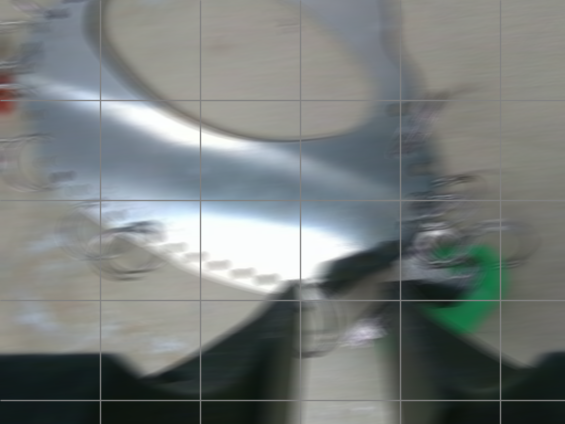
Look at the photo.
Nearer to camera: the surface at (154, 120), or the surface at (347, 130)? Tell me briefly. The surface at (347, 130) is in front.
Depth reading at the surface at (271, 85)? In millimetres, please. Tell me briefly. About 164 mm from the camera.
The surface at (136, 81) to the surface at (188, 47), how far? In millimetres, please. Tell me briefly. I'd say 26 mm.
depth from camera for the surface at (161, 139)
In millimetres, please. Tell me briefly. The camera is 183 mm from the surface at (161, 139).
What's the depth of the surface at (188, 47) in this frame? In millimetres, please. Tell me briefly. It's roughly 176 mm from the lens.
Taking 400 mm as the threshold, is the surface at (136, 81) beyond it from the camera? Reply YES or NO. NO
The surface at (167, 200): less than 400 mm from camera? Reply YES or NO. YES
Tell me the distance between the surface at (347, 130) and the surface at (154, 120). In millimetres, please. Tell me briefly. About 74 mm, straight-line.
